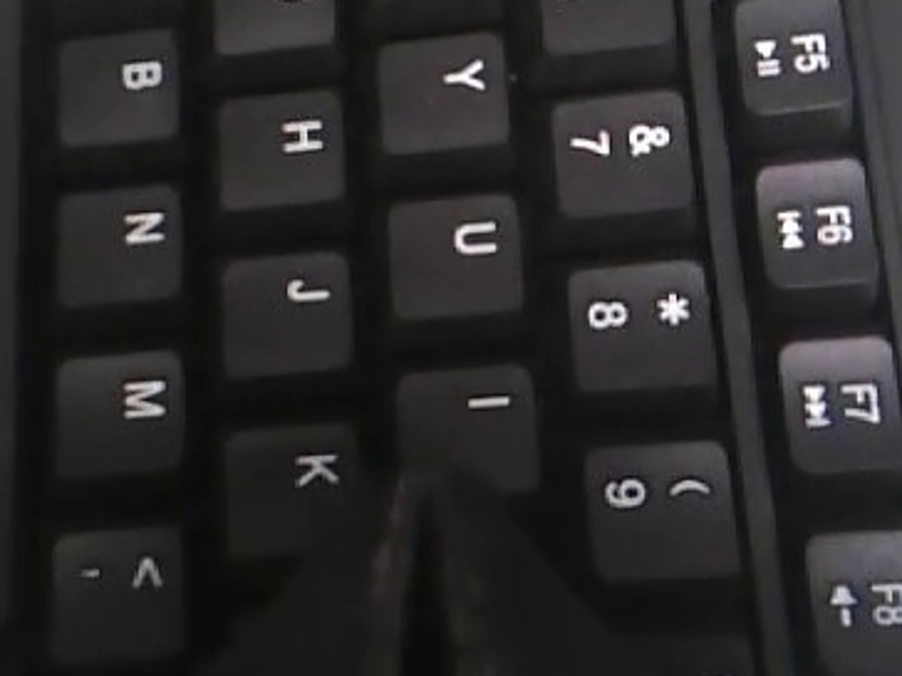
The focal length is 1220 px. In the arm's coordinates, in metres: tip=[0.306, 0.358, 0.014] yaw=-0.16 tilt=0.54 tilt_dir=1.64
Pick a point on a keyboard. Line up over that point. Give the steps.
Keyboard: at (286, 122)
Spot straight below the gripper: (428, 618)
Error right in the picture ≈ -0.018 m
Error up in the picture ≈ 0.054 m
Picture right, in the arm's axes = (cos(yaw), sin(yaw)) = (cos(-0.16), sin(-0.16)) = (0.987, -0.159)
Picture up, in the arm's axes = (-sin(yaw), cos(yaw)) = (0.159, 0.987)
Move = error right × picture right + error up × picture up = -0.018 × (0.987, -0.159) + 0.054 × (0.159, 0.987) = (-0.009, 0.056) m
Goal = tip + move = (0.306, 0.358) + (-0.009, 0.056) = (0.297, 0.414) m
Length of the move = √((-0.009)² + 0.056²) = 0.057 m
Lined up before the move (within 0.02 m)? 0.057 ≥ 0.02, so no
